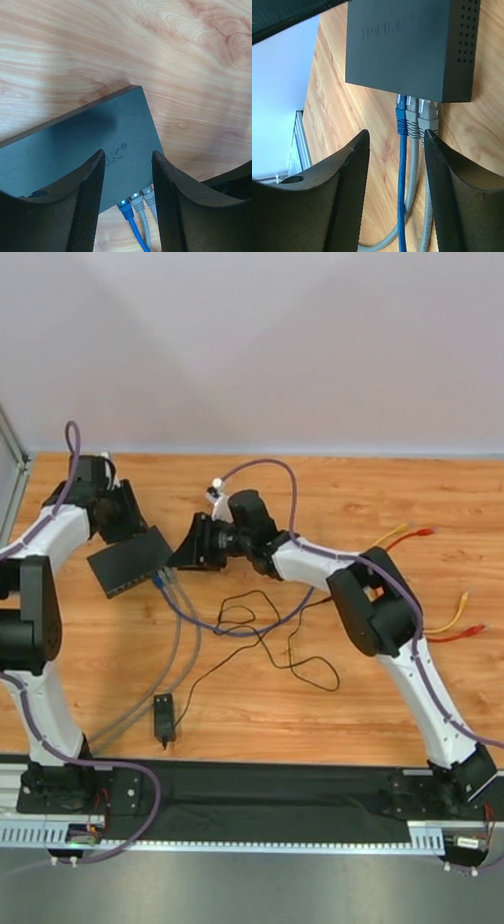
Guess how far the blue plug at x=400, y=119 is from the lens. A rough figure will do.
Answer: about 19 cm
